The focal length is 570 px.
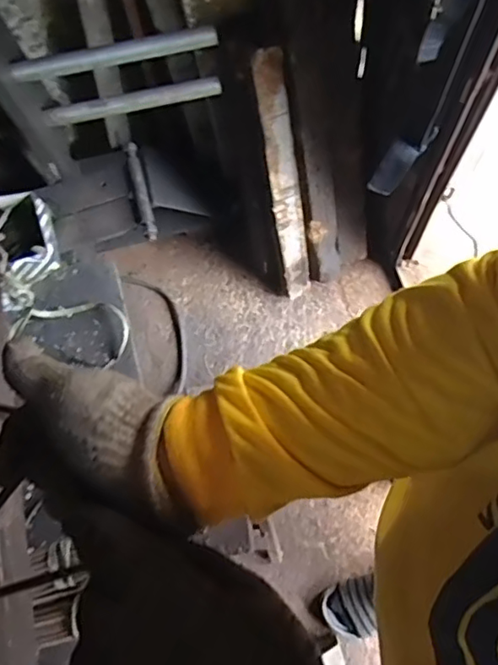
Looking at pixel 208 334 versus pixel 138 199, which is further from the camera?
pixel 208 334

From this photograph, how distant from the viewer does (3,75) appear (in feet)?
2.216

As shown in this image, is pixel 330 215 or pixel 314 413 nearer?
pixel 314 413

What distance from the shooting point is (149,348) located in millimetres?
1356

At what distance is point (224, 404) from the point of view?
309 mm

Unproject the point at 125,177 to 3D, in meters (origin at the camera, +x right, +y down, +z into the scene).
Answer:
(-0.224, -0.282, 1.028)

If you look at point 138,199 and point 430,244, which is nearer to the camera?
point 138,199

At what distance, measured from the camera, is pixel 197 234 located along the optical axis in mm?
1347

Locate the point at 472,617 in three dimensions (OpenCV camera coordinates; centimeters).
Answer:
(10.2, 12.8, 26.3)

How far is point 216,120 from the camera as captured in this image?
1.078 m

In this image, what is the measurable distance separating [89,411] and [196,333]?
106.6 centimetres

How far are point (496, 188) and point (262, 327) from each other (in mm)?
630

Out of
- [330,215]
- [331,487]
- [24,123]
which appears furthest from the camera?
[330,215]

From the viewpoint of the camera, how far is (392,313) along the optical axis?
0.309m

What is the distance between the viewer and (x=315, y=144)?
104.5 centimetres

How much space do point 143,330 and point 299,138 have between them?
0.604 m

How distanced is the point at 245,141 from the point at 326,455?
0.889 meters

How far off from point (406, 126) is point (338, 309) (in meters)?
0.458

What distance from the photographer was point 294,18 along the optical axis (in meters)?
0.923

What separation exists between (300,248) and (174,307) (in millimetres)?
354

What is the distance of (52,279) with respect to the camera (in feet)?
3.298

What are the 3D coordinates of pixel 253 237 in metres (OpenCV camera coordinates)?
(0.012, -0.215, 1.270)

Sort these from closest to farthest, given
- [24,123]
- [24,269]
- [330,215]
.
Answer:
1. [24,123]
2. [24,269]
3. [330,215]
